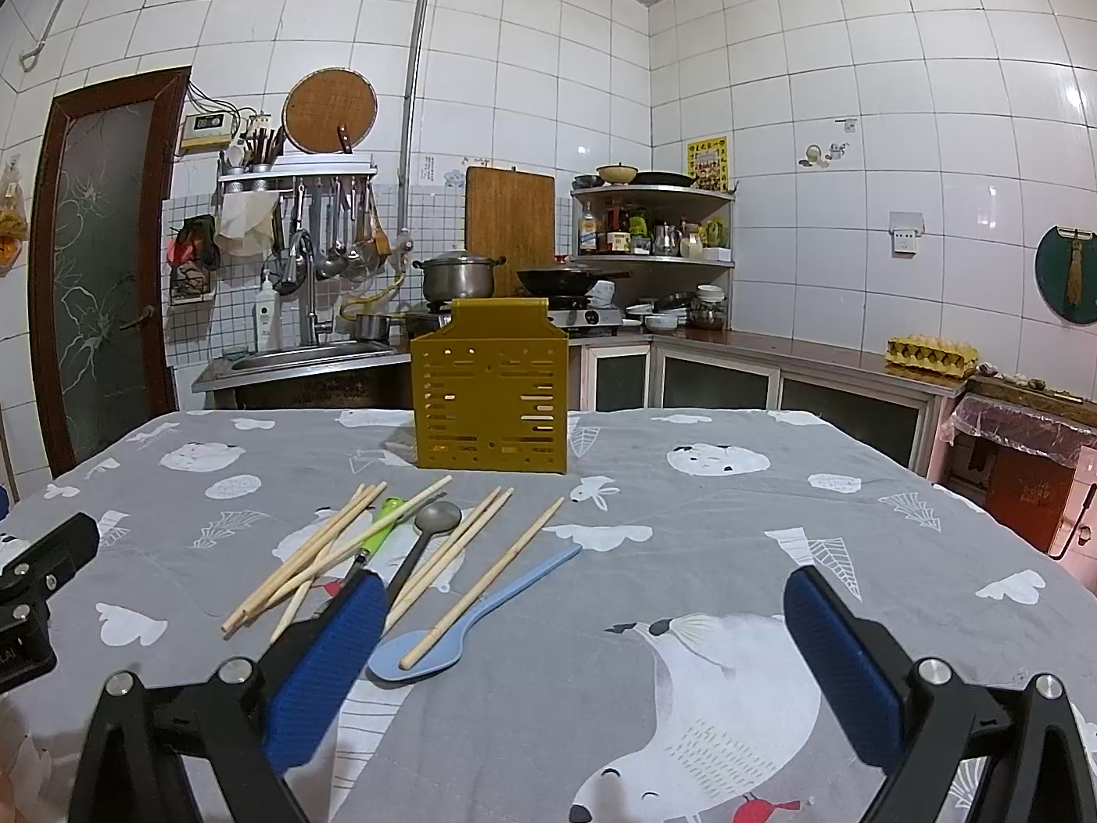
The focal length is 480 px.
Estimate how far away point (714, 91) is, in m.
1.885
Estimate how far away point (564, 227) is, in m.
2.077
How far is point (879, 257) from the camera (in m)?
1.506
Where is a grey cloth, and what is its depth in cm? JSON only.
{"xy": [659, 697], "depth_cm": 19.8}
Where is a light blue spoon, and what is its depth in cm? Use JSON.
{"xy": [456, 631], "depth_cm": 23.7}
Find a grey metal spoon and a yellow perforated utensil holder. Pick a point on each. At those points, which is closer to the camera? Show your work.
Grey metal spoon: at (435, 521), depth: about 34.3 cm
Yellow perforated utensil holder: at (489, 409), depth: about 45.1 cm
Comparison: 34.3 < 45.1
Answer: grey metal spoon
